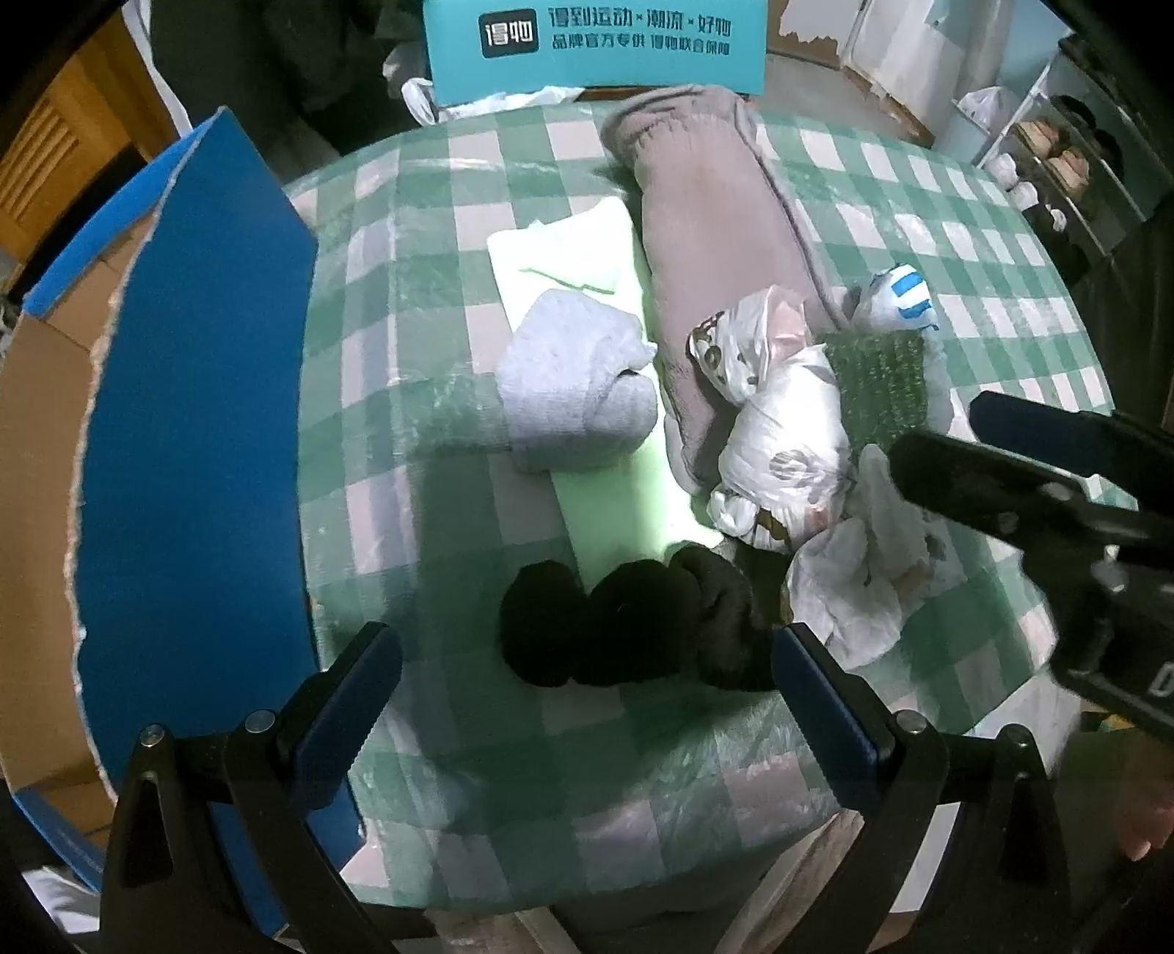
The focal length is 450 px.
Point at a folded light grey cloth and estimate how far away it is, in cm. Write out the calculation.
Position in the image: (573, 382)
Edge pixels: (496, 383), (645, 375)
Size in the image = √((645 - 496)² + (383 - 375)²) = 149 px
Actual size ≈ 5.2 cm
Depth = focal length · actual size / size in the image = 450 · 5.2 / 149 = 15.7 cm
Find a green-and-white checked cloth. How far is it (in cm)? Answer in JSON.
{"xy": [439, 309], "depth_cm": 18.2}
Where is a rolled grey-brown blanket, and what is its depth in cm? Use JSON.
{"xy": [720, 243], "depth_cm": 15.6}
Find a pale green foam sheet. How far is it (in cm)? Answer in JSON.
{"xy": [565, 257], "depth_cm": 19.3}
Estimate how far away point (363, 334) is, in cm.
17.9
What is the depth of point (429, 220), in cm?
19.0
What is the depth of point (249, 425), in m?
0.134
